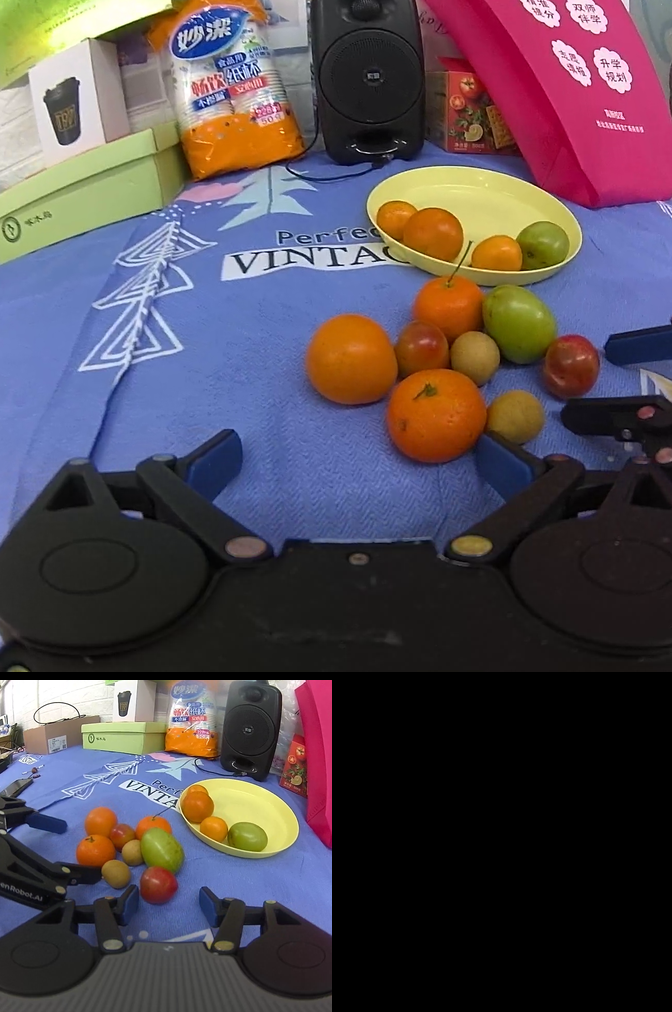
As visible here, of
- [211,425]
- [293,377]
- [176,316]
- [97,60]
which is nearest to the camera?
[211,425]

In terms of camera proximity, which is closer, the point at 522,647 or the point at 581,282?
the point at 522,647

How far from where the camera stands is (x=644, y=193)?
0.342m

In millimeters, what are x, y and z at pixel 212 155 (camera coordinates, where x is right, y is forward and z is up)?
(-149, 410, 216)

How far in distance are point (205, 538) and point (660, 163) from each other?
2.017 feet

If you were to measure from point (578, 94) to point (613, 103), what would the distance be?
0.084 metres

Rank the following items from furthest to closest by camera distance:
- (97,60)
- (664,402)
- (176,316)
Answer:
(97,60) > (176,316) > (664,402)

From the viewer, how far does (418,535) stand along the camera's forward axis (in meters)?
0.131

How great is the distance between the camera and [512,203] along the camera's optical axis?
0.336m

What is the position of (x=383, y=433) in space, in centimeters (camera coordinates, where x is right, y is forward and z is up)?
(2.1, 16.8, -4.4)

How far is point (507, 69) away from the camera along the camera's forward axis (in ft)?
1.048

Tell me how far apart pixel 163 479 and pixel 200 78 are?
1.502ft

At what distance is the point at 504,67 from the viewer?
32.1 cm

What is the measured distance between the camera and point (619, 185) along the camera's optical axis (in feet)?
1.062

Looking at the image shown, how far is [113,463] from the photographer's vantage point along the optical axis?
159mm

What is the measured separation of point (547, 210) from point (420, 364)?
24.3 centimetres

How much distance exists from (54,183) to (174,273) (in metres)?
0.240

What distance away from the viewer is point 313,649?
0.127 ft

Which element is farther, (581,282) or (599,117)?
(599,117)

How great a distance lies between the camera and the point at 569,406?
5.92 inches

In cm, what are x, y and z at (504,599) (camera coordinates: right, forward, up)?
(2.5, 4.4, -4.0)

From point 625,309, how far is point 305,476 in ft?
0.780
